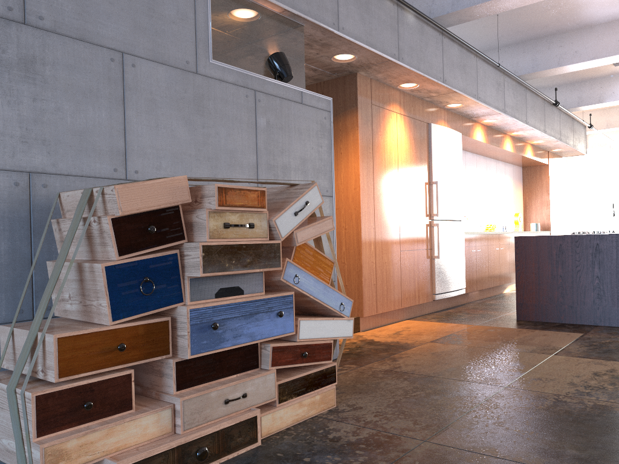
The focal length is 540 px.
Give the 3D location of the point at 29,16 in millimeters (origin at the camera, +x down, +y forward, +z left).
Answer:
(-1077, 2531, 1434)

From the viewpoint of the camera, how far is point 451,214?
7.20m

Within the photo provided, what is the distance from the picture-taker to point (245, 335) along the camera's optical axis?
2.59m

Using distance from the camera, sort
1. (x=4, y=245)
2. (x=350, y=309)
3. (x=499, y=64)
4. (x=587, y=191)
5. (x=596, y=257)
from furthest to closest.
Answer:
(x=587, y=191) > (x=499, y=64) > (x=596, y=257) > (x=350, y=309) > (x=4, y=245)

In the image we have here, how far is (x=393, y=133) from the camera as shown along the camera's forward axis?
20.1 feet

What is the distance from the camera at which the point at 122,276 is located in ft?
7.05

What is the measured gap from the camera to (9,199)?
2.45 metres

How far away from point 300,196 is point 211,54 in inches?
48.8

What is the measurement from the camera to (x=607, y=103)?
33.7 feet

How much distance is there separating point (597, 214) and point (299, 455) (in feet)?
60.3

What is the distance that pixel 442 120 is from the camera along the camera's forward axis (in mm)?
7188

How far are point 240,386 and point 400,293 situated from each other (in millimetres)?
3880

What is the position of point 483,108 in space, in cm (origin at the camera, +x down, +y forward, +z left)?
(-184, 729, -206)

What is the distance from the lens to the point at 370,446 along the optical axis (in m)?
2.50

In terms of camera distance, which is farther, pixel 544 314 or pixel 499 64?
pixel 499 64

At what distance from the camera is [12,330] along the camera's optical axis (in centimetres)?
214

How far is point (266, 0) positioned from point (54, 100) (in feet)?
6.07

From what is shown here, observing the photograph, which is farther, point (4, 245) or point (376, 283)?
point (376, 283)

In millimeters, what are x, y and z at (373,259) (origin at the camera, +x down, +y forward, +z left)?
(170, 5758, -441)

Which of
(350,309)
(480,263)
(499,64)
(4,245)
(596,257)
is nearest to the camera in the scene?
(4,245)

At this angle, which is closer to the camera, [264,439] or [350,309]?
[264,439]

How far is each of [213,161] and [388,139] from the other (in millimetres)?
3074

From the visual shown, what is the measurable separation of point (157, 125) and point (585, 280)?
4.65 metres
